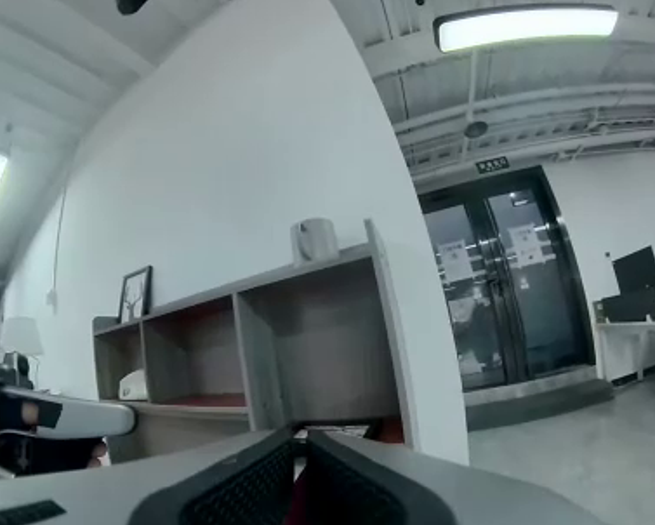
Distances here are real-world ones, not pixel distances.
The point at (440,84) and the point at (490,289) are 211.2 cm apart.
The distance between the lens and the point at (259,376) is 43.7 cm.
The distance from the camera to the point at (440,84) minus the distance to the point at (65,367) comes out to 87.6 cm.
